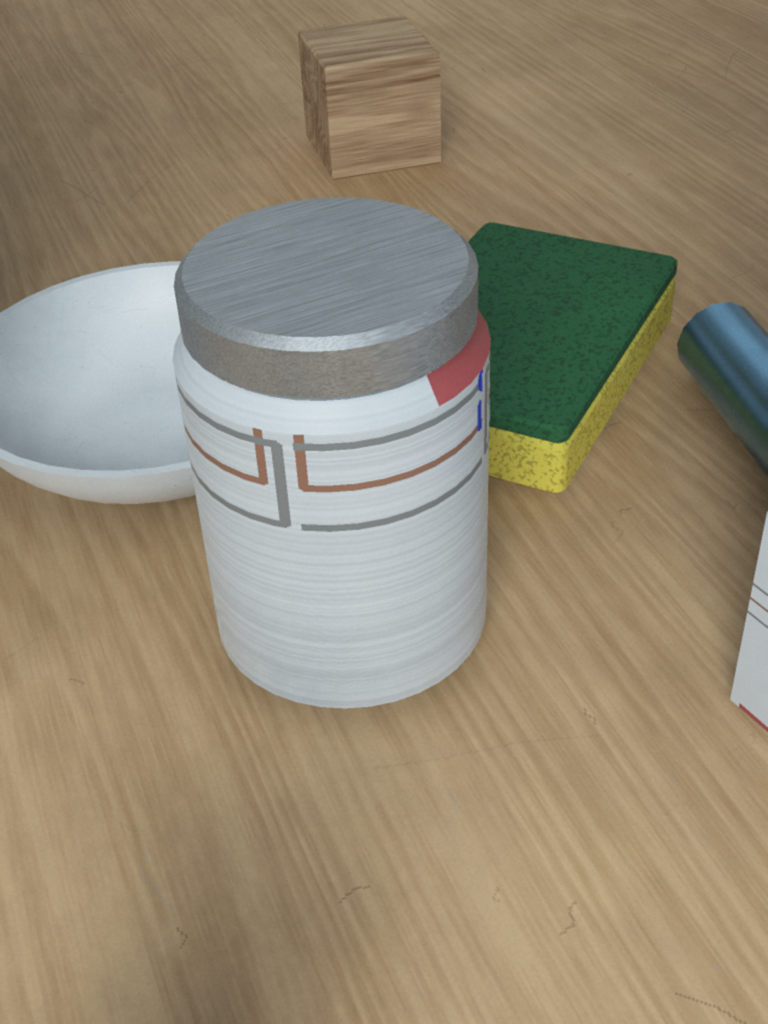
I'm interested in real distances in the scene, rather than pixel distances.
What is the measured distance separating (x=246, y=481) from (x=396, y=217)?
0.228 feet

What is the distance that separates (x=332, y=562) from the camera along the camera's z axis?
278 mm

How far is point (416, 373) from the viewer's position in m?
0.26

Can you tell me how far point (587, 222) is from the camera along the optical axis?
0.51m

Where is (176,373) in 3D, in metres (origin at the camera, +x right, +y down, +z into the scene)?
(-0.045, -0.030, 0.275)

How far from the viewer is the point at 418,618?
295 mm

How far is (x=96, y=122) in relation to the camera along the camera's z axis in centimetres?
61.1

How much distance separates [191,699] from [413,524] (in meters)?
0.08

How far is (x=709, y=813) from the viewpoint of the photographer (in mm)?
287

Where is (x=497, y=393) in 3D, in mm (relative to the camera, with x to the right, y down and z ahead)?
(34, -35, 375)

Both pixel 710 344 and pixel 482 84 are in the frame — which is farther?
pixel 482 84

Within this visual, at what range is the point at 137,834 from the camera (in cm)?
28.9

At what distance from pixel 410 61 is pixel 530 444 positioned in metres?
0.23

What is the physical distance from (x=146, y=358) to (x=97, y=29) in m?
0.37

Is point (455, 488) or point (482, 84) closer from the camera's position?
point (455, 488)

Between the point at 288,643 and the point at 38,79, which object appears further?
the point at 38,79

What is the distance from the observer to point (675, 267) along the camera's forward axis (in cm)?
43.2
